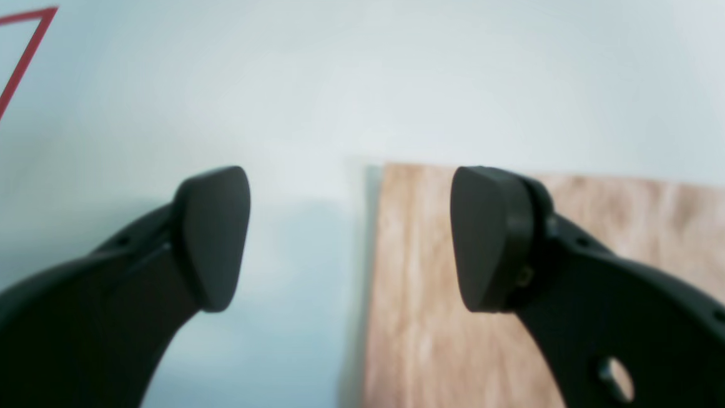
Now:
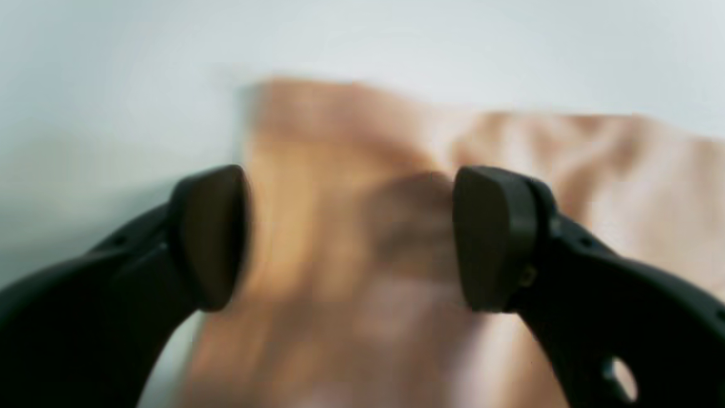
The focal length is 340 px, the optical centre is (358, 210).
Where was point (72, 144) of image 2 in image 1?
[279, 218]
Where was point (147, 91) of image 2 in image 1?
[325, 178]
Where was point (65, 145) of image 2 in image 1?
[274, 219]
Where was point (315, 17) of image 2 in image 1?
[439, 115]
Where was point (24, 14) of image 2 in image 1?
[230, 124]
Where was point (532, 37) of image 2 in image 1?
[614, 122]
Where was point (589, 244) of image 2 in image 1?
on the gripper
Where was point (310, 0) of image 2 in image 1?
[433, 103]
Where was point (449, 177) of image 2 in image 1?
hidden
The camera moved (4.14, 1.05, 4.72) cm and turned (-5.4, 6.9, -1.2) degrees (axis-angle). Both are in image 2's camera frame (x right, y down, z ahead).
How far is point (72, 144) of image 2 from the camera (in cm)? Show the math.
In image 1: (279, 218)
Lens distortion: small
With the camera's turn undone = (279, 218) rotated by (5.4, -6.9, 1.2) degrees = (234, 183)
Disparity in x = 234 − 72 = 162 px
Pixels from centre = 234 − 358 = -124 px
Depth = (focal length × move right − pixels from centre × move ahead) ÷ disparity = (340 × 4.14 − (-124) × 4.72) ÷ 162 = (1407.6 − (-585.28)) ÷ 162 = 1992.88 ÷ 162 = 12.3 cm
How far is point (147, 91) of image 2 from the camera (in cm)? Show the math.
In image 1: (325, 178)
Lens distortion: small
With the camera's turn undone = (325, 178) rotated by (5.4, -6.9, 1.2) degrees = (283, 143)
Disparity in x = 283 − 147 = 136 px
Pixels from centre = 283 − 358 = -75 px
Depth = (focal length × move right − pixels from centre × move ahead) ÷ disparity = (340 × 4.14 − (-75) × 4.72) ÷ 136 = (1407.6 − (-354)) ÷ 136 = 1761.6 ÷ 136 = 13.0 cm
